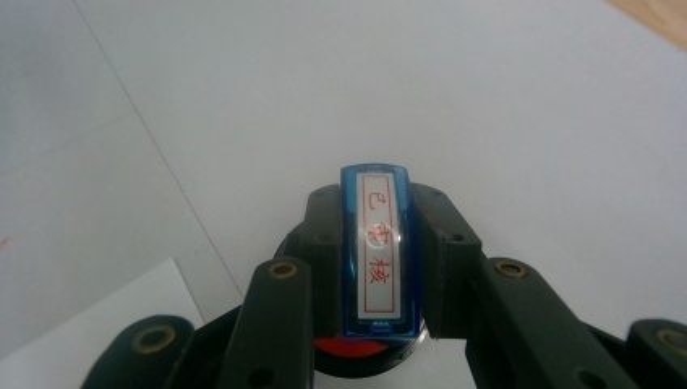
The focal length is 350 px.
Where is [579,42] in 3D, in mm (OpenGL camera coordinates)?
(153, 98, -226)

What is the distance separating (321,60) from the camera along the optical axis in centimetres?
21.4

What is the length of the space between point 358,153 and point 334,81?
0.166 feet

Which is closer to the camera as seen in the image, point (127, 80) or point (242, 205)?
point (242, 205)

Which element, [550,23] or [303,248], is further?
[550,23]

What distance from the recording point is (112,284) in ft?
0.507

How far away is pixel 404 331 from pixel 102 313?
136 mm

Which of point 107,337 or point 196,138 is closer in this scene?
point 107,337

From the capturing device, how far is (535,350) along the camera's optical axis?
0.050 metres

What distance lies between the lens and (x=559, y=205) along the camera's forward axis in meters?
0.175

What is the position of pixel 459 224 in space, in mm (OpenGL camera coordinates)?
(27, -7, -81)

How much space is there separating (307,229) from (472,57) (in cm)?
18.8

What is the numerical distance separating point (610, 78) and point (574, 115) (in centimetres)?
4.2

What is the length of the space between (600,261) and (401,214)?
131 mm

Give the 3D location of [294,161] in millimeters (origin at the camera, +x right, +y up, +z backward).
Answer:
(-25, 17, -183)

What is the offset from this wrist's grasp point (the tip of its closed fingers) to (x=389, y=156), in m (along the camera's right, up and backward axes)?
(0.016, 0.026, -0.073)

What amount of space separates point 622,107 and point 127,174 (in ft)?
0.908

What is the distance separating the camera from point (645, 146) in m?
0.191

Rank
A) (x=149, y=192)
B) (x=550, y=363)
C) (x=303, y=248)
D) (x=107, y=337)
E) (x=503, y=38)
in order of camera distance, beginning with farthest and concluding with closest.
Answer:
(x=503, y=38)
(x=149, y=192)
(x=107, y=337)
(x=303, y=248)
(x=550, y=363)

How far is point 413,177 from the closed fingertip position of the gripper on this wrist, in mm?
75

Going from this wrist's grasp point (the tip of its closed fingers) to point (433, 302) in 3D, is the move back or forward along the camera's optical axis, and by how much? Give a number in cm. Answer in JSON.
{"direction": "back", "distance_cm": 3.3}

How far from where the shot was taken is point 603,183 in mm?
181

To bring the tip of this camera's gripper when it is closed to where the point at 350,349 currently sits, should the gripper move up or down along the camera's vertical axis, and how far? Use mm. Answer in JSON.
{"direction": "down", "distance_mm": 52}

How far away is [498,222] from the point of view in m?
0.170

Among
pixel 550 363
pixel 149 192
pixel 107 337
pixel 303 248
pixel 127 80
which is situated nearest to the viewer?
pixel 550 363

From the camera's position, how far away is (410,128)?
0.635 feet

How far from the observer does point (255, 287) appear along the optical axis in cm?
6.5
